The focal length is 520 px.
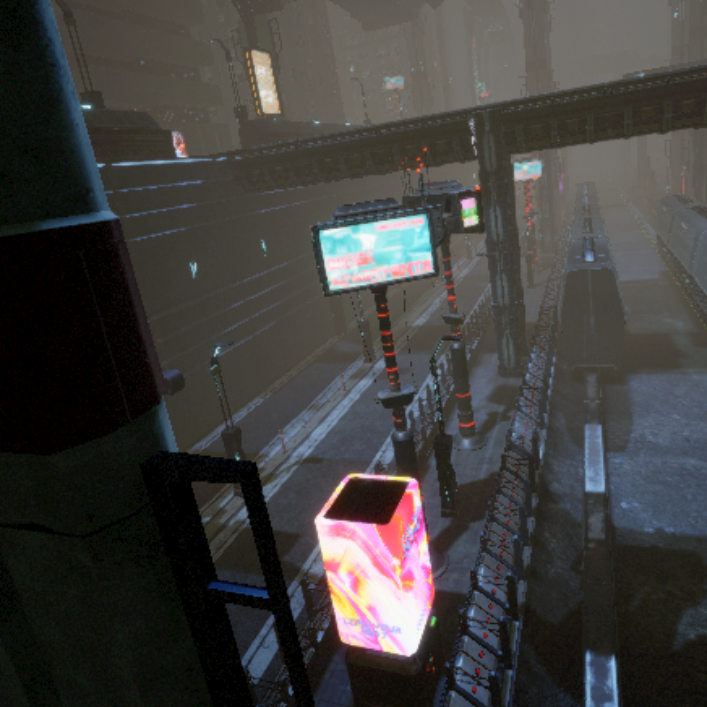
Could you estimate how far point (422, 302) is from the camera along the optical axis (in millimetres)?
39895

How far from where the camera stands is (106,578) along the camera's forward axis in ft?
10.4

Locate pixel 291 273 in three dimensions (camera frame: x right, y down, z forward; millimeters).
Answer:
(-3555, -4848, 30504)

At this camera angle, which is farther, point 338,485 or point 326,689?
point 338,485

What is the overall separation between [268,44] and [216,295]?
20.0 metres

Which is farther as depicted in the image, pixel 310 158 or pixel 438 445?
pixel 310 158

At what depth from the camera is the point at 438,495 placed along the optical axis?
1702cm

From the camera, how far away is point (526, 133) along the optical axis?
19.6 metres

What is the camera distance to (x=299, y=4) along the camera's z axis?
1970 inches

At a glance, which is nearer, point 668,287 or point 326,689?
point 326,689

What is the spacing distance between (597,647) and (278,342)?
21726 millimetres

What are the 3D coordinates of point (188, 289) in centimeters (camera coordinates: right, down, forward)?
(-716, -296, 2346)

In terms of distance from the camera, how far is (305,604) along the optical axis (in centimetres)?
1328

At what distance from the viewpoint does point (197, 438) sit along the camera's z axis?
24082 millimetres

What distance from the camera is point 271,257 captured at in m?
29.1

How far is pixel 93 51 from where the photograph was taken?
3148cm

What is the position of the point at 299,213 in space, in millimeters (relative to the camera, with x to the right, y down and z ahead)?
(-3216, -8665, 31302)

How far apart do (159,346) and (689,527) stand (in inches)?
779

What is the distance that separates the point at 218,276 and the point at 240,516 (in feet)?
38.7

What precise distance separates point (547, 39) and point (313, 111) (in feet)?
103

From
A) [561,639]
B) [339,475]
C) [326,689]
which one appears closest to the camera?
[326,689]

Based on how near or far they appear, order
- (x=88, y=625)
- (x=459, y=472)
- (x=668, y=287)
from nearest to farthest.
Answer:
(x=88, y=625) < (x=459, y=472) < (x=668, y=287)

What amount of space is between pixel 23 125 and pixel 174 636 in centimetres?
298
